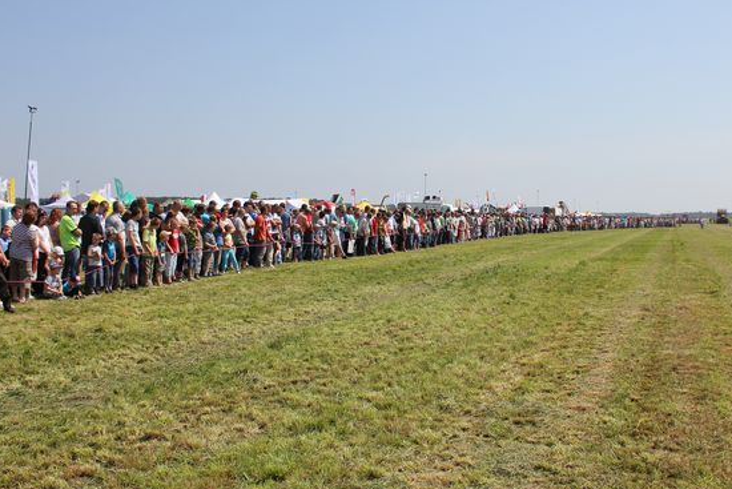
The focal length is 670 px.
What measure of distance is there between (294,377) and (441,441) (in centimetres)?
230

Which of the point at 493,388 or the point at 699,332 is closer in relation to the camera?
the point at 493,388

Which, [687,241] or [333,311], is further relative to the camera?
[687,241]

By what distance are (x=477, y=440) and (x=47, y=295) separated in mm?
10574

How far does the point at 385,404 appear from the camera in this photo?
632 cm

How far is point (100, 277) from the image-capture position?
45.8 ft

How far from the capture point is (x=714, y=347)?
8.79m

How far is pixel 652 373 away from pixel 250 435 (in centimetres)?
456

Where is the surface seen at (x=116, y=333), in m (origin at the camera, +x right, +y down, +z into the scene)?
(-3.44, 1.24, 9.46)

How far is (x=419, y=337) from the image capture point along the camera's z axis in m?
9.46

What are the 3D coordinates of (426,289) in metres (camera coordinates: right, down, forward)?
(1.37, 1.02, 15.01)

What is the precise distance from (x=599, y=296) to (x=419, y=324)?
18.0ft

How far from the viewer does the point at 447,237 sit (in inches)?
1524

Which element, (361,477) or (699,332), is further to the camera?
(699,332)

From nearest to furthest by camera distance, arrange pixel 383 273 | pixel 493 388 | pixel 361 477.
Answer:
pixel 361 477 < pixel 493 388 < pixel 383 273

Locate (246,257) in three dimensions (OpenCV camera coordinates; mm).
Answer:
(-3485, 407, 19988)

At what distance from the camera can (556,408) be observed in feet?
20.4

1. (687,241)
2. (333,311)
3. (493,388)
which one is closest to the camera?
(493,388)

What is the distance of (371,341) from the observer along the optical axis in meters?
9.13

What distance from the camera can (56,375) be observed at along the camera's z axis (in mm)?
7384

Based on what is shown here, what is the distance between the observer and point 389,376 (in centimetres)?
731

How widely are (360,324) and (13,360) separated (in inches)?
184

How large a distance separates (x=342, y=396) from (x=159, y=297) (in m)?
7.64
